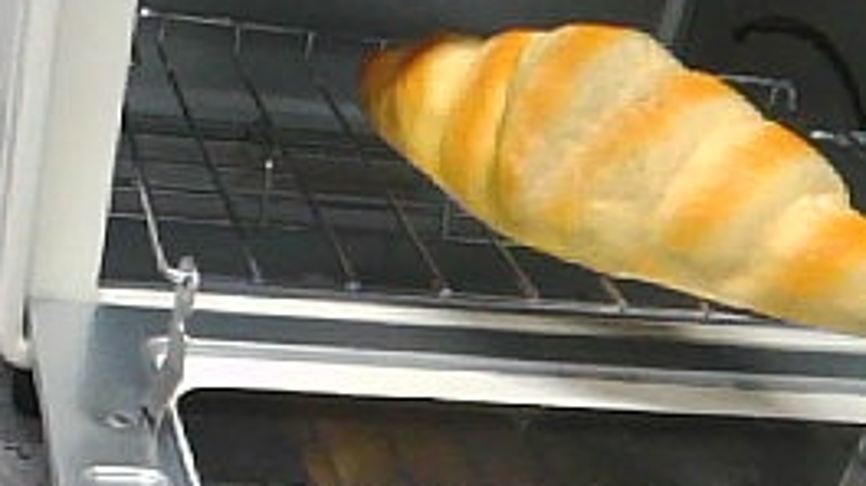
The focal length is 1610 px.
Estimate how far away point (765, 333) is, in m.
0.460
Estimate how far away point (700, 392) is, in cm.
43.9
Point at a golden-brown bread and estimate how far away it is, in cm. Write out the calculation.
Location: (611, 155)
Edges: (608, 274), (681, 70)
Size in pixels = √((681 - 608)² + (274 - 70)²) = 217 px
Physical size ≈ 5.3 cm
Distance = focal length · physical size / size in pixels = 1610 · 5.3 / 217 = 39.3 cm
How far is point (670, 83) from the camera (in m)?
0.395
